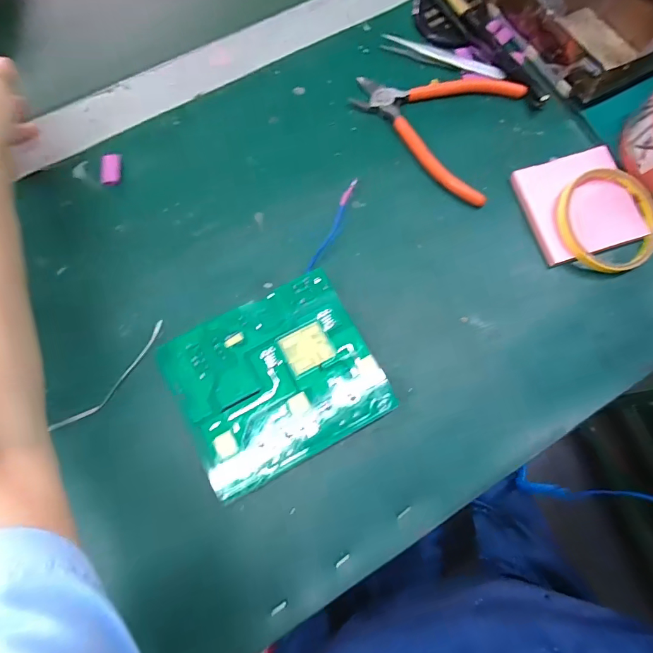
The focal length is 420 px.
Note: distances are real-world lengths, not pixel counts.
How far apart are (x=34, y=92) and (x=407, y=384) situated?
0.43 metres

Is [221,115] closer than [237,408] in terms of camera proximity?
No

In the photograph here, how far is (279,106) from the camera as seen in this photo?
0.37 m

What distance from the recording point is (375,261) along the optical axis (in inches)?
13.25

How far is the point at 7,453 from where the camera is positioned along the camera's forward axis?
0.19 metres

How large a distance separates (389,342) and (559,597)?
19.7 cm

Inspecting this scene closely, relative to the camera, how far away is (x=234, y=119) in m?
0.36

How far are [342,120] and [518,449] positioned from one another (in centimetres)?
30.0

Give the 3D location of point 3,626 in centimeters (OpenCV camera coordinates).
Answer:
(-10.6, 9.8, 13.8)

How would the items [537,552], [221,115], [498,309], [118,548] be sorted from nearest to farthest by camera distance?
[118,548], [498,309], [221,115], [537,552]

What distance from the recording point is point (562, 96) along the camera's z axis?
366 millimetres

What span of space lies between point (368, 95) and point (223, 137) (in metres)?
0.13

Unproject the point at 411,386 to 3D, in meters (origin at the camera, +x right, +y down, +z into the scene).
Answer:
(0.063, 0.045, 0.311)

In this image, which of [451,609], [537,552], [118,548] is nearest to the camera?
[451,609]

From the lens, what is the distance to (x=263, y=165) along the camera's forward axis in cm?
35.3

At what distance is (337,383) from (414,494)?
95mm

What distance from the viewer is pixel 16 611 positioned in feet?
0.46

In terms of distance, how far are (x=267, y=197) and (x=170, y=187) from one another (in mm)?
77

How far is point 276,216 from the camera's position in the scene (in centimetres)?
34.3

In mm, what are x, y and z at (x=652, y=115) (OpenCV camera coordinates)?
(253, -164, 324)

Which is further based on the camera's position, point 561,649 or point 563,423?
point 563,423

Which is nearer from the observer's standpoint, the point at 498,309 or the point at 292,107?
the point at 498,309

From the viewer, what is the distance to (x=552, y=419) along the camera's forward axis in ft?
0.98
